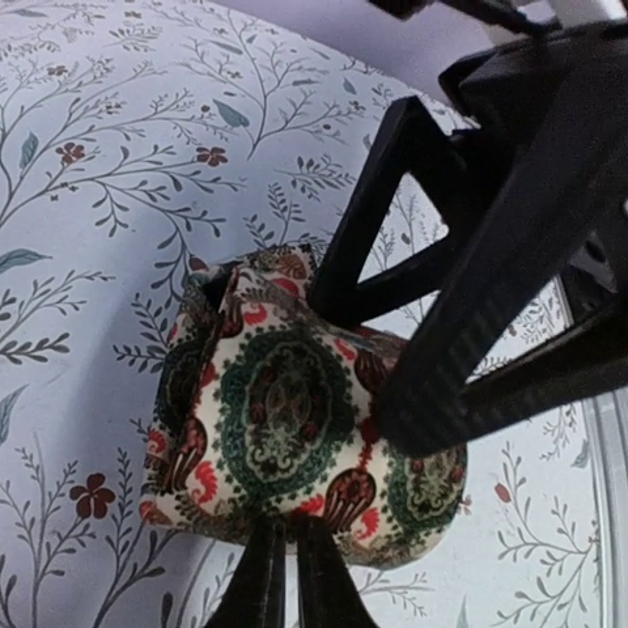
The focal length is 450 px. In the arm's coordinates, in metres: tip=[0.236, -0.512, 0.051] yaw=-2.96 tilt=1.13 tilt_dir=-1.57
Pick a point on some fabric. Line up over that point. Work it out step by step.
Fabric: pixel (263, 428)
Where the gripper would land: (242, 551)
Gap right in the image ≈ -0.013 m, after correcting for the viewing angle (in raw pixels, the point is right of the landing spot)
Gap up in the image ≈ 0.019 m
Image right, in the arm's axes = (cos(yaw), sin(yaw)) = (cos(-2.96), sin(-2.96)) = (-0.984, -0.181)
Image up, in the arm's axes = (-sin(yaw), cos(yaw)) = (0.181, -0.984)
Move = gap right * image right + gap up * image up = -0.013 * (-0.984, -0.181) + 0.019 * (0.181, -0.984) = (0.016, -0.016) m
New position = tip + move = (0.236, -0.512) + (0.016, -0.016) = (0.252, -0.528) m
Length of the move = sqrt(0.016^2 + (-0.016)^2) = 0.023 m
Lined up before the move (within 0.02 m)? 0.023 >= 0.02, so no
